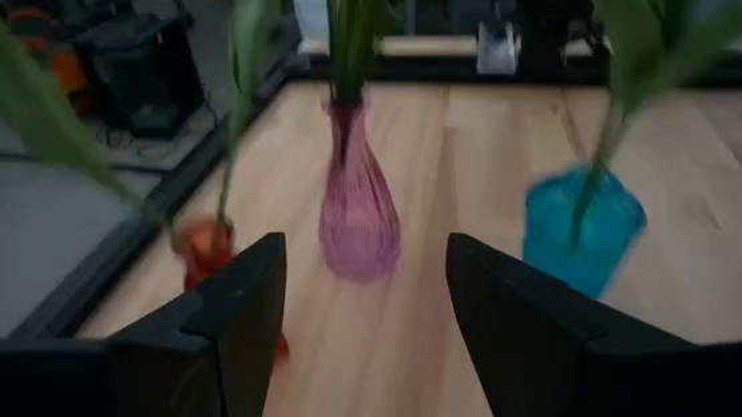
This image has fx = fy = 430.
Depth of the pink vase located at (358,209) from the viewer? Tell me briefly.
About 0.329 m from the camera.
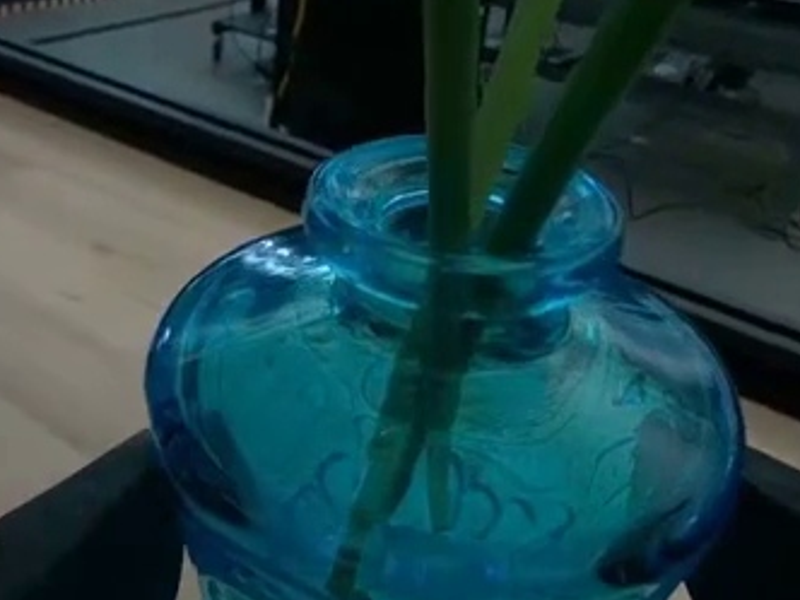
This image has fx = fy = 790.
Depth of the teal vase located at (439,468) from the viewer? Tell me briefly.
About 0.075 m from the camera.
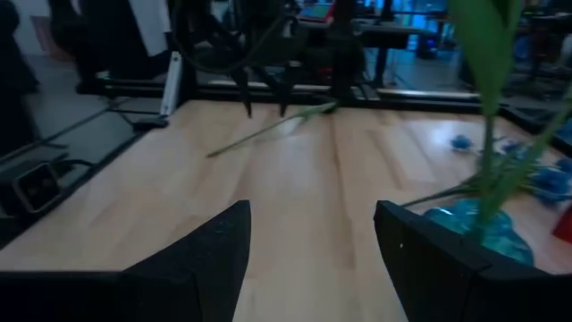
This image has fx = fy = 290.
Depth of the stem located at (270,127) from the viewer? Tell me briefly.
About 0.539 m from the camera.
